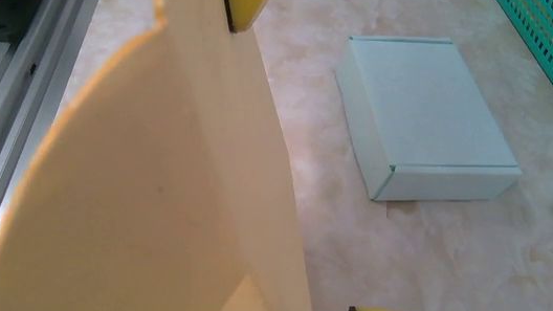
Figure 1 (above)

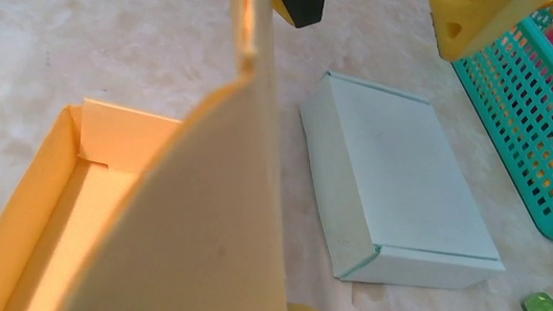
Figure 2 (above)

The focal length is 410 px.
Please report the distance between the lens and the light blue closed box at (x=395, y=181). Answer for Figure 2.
266 millimetres.
